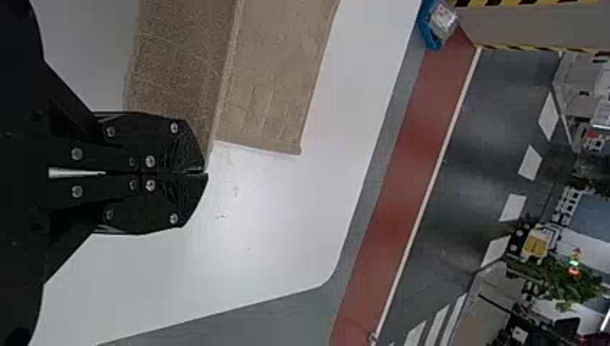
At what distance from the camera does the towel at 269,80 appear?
approx. 0.35 m
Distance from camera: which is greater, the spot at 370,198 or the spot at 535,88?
the spot at 535,88
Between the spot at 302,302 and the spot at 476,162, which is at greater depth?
the spot at 476,162
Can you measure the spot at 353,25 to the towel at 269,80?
approx. 0.16 m
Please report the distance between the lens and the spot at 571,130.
approx. 8.57 m
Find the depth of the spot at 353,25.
approx. 0.42 m
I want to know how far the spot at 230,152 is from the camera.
approx. 0.35 m
